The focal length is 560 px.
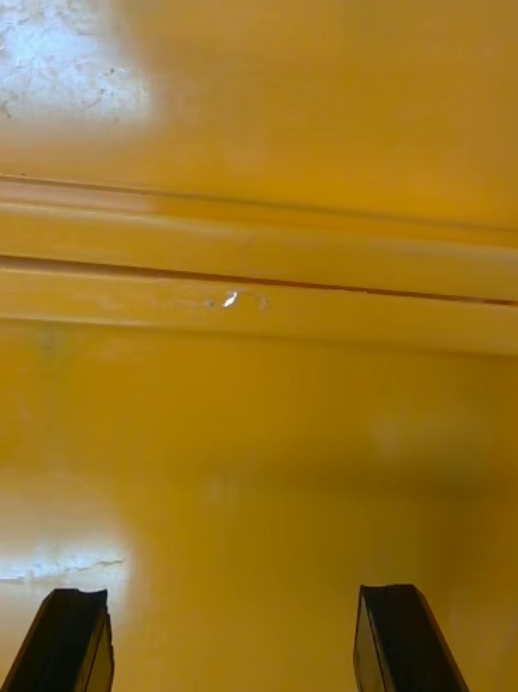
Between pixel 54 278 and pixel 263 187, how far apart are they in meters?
0.094

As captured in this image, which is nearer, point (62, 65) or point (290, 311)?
point (290, 311)

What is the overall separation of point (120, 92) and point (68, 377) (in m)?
0.112

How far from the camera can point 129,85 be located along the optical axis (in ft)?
0.651

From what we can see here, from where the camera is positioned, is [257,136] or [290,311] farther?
[257,136]

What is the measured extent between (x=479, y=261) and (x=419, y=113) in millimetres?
81

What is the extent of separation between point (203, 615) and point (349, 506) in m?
0.087

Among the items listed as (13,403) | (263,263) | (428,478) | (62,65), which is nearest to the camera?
(263,263)

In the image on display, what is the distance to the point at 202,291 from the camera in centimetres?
15.5

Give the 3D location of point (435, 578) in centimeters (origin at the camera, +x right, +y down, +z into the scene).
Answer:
(8.3, 11.0, 26.4)

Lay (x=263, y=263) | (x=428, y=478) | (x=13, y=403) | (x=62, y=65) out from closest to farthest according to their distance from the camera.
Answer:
(x=263, y=263), (x=62, y=65), (x=13, y=403), (x=428, y=478)

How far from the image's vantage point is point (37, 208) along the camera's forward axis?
0.146 metres

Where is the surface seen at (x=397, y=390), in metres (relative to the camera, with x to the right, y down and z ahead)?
(0.058, 0.019, 0.237)

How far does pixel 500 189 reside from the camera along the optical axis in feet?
0.715

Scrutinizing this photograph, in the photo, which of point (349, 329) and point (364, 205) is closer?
point (349, 329)

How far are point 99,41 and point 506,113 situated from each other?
152mm

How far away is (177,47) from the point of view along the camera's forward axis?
0.196m

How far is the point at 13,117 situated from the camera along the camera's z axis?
0.651 feet

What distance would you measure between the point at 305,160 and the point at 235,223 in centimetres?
7.2

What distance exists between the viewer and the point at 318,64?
0.201 m

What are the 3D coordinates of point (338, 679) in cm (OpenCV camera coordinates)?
(3.9, 16.7, 27.7)

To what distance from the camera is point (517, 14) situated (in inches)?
7.93

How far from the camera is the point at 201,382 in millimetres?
230
